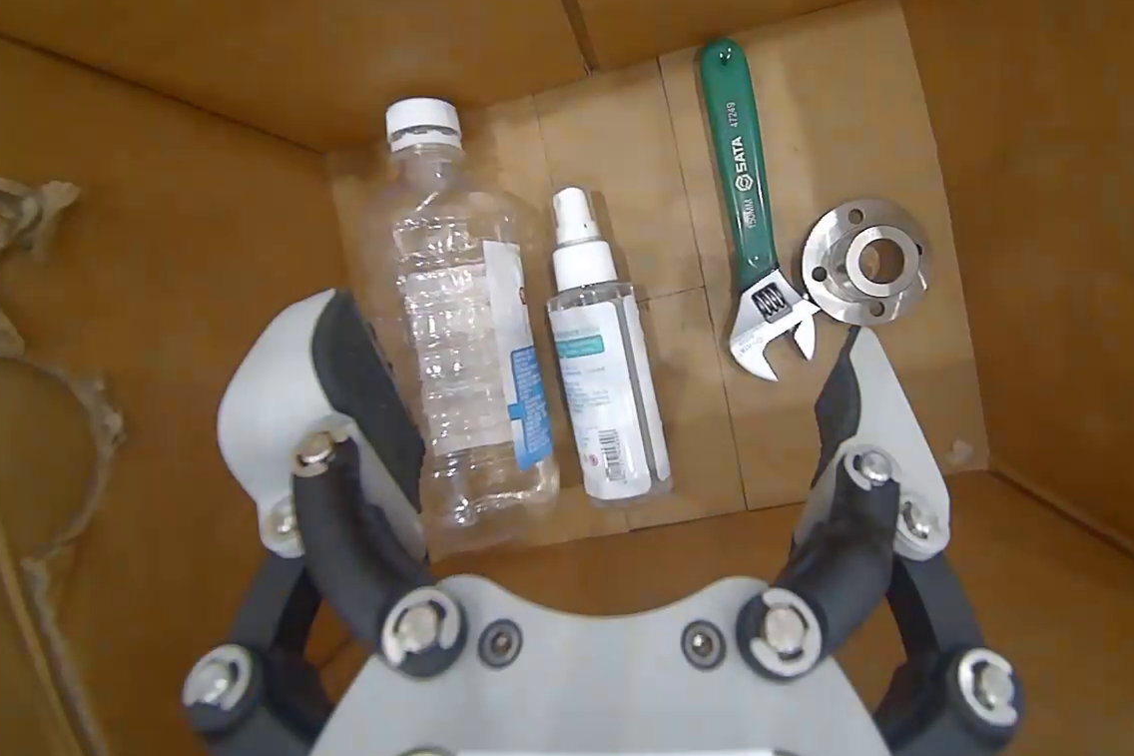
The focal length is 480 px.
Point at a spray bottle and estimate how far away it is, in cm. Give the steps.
Position in the image: (594, 363)
Endpoints: (567, 186), (632, 499)
Size in pixels = sqrt((632 - 567)^2 + (499 - 186)^2) = 320 px
Physical size ≈ 13.5 cm
Distance = focal length * physical size / size in pixels = 480 * 13.5 / 320 = 20.2 cm
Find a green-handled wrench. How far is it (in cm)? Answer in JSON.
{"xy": [748, 215], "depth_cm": 21.4}
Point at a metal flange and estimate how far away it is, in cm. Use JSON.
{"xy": [863, 263], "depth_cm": 21.7}
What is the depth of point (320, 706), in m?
0.066
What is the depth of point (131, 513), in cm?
12.3
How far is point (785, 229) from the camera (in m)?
0.225
